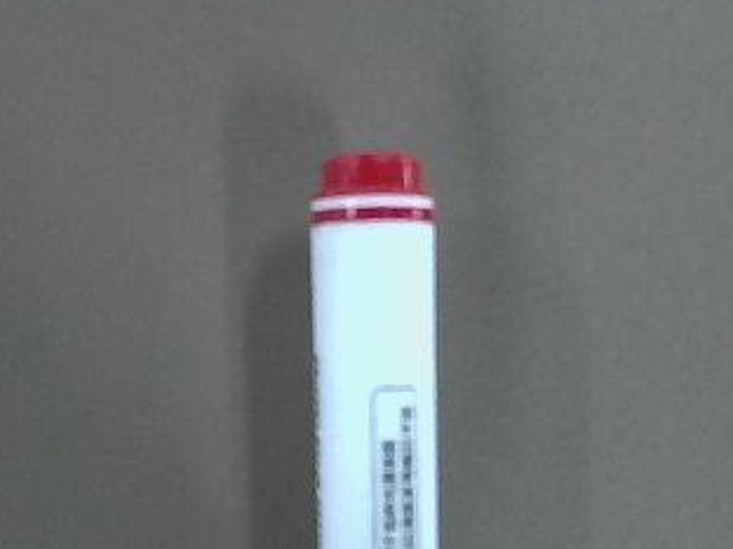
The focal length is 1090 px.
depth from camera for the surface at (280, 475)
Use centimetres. ~15.9 centimetres
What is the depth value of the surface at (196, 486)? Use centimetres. ~15.8 centimetres
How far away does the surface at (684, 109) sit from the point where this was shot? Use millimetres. ~168 millimetres
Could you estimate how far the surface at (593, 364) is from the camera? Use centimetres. ~16.5 centimetres
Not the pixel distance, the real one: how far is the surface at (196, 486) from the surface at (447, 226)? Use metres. ~0.054 metres
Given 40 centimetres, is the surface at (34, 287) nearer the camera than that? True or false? True
